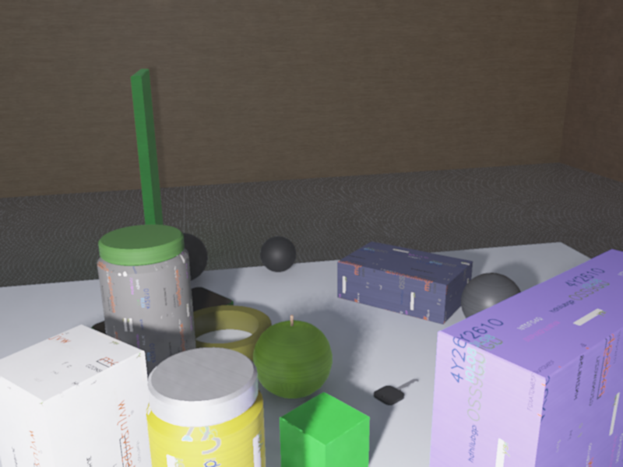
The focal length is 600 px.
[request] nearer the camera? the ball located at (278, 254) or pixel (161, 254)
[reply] pixel (161, 254)
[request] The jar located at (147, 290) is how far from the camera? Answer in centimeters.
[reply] approximately 50.3 cm
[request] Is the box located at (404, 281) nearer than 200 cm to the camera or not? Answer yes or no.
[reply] yes
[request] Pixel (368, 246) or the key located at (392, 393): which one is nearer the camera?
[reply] the key located at (392, 393)
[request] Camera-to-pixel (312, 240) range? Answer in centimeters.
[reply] approximately 297.7 cm
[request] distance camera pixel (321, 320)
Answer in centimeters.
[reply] approximately 70.2 cm
